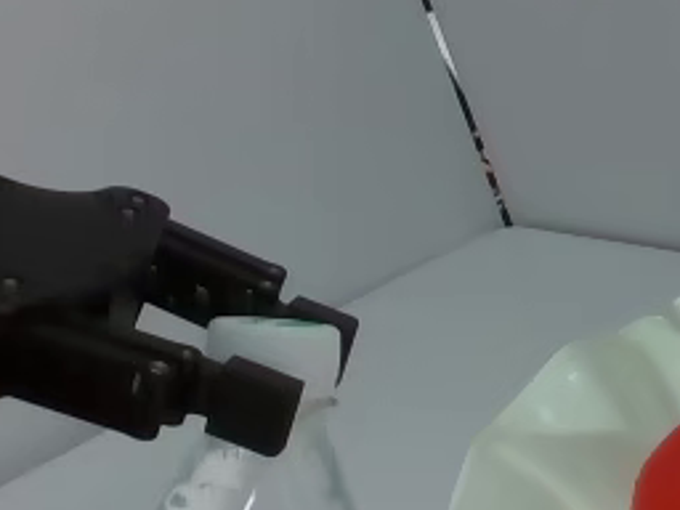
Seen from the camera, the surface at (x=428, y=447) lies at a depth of 72.4 centimeters.
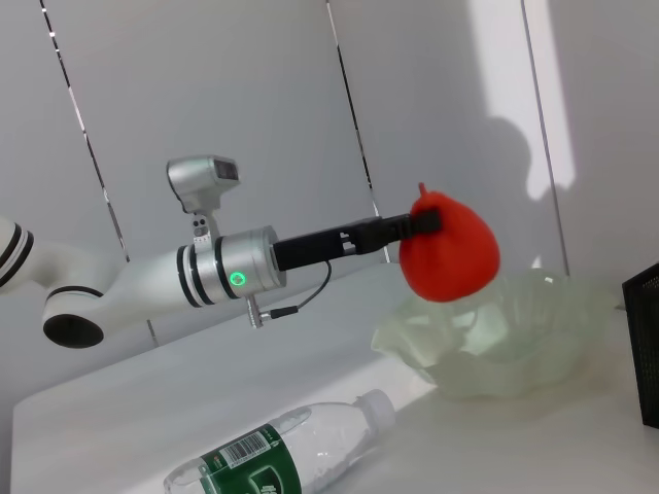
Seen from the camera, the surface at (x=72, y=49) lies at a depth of 84.7 centimeters.
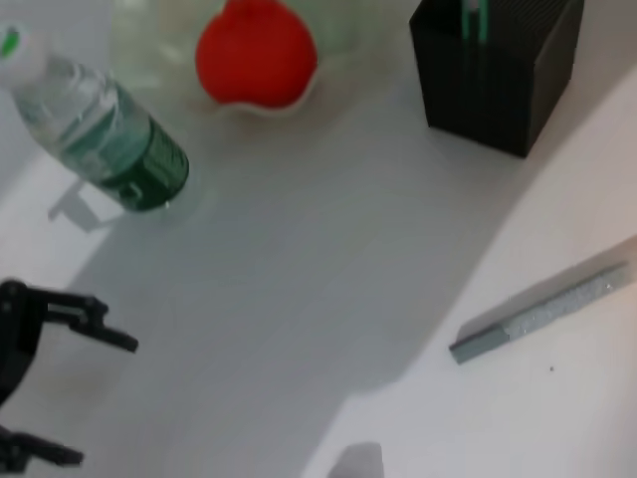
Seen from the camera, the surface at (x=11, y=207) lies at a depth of 48.5 centimeters.
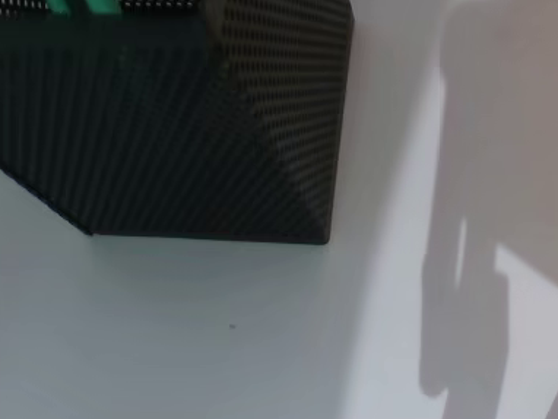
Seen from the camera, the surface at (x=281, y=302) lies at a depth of 23.0 centimeters.
